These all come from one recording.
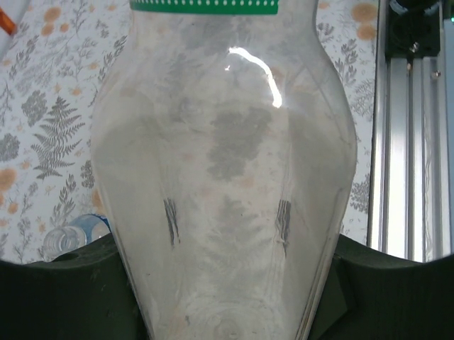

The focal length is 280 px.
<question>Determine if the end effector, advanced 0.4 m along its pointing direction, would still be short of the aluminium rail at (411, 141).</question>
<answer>no</answer>
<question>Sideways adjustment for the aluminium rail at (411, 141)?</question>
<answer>right: 0.251 m</answer>
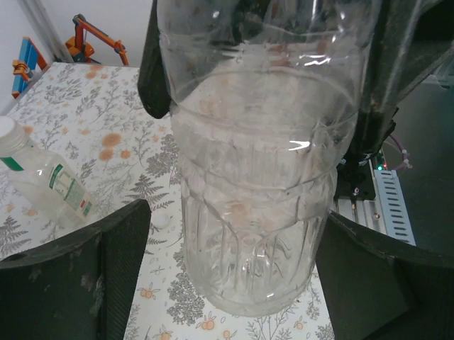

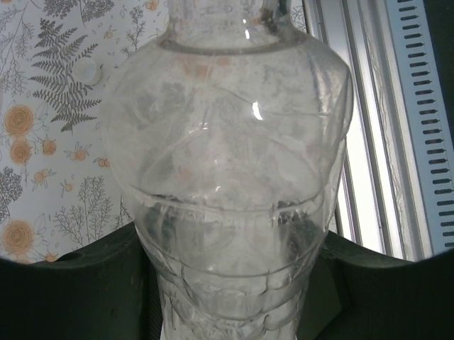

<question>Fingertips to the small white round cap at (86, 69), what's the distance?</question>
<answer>0.302 m</answer>
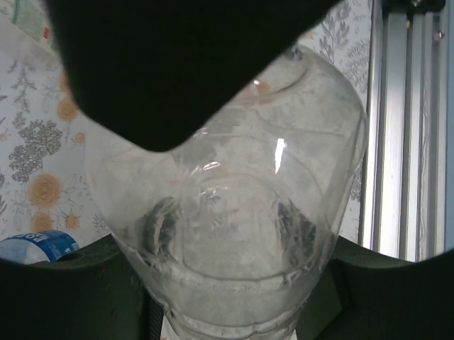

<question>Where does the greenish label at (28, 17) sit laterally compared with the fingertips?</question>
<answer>left: 0.218 m</answer>
